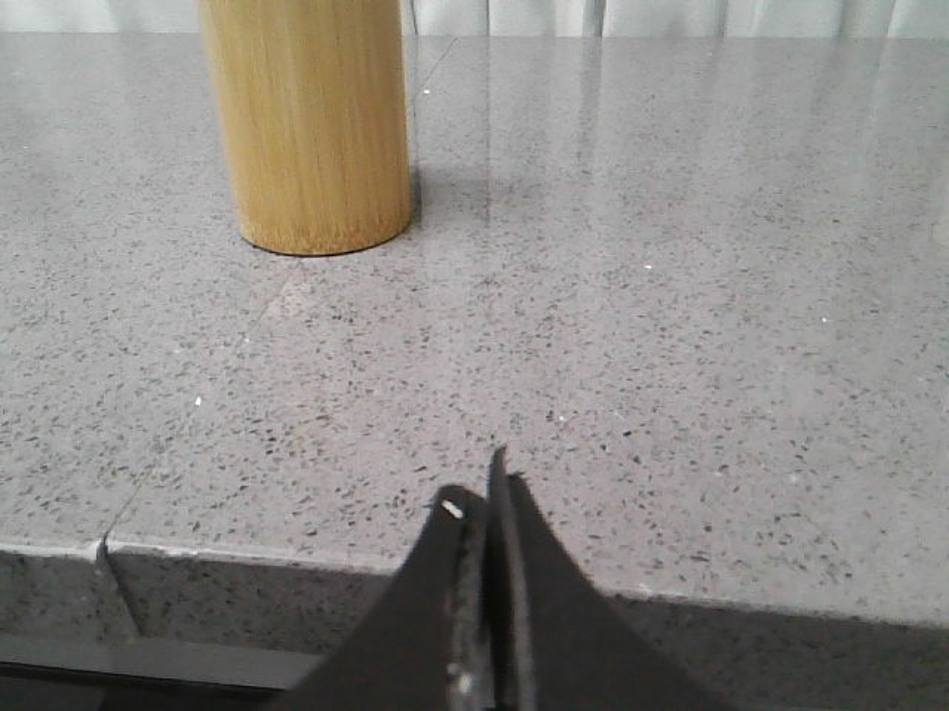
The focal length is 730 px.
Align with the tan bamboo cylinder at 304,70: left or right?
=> left
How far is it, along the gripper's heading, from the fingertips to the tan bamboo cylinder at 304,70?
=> 7.7in
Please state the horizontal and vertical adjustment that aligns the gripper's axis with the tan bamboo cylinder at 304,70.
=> left by 2.6in; up by 2.7in
